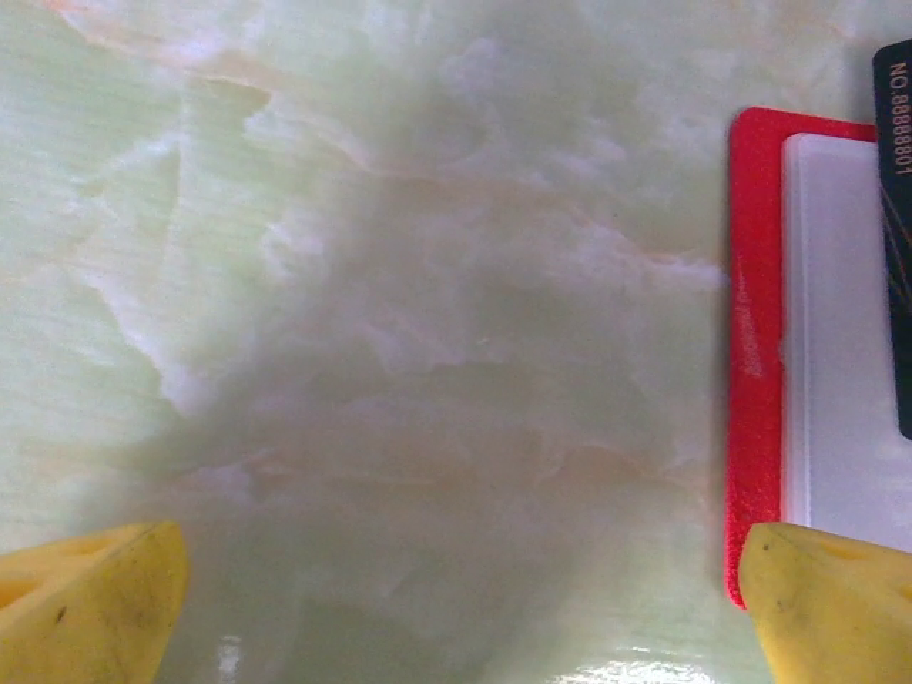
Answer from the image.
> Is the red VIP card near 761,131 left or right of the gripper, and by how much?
6.5 cm to the right
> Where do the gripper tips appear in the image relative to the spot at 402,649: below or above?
above
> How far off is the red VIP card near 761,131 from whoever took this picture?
12.3 cm
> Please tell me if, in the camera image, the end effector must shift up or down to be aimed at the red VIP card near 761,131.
up
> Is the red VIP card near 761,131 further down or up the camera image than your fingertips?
up
